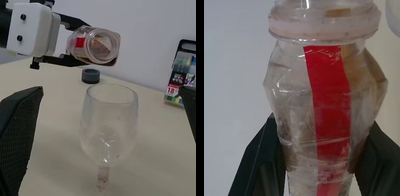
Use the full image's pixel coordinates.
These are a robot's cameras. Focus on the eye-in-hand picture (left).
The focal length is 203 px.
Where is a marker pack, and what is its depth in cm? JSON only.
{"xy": [184, 75], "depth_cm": 56.0}
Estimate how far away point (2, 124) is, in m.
0.064
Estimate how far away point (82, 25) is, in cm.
24.5
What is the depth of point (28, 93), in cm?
8.6
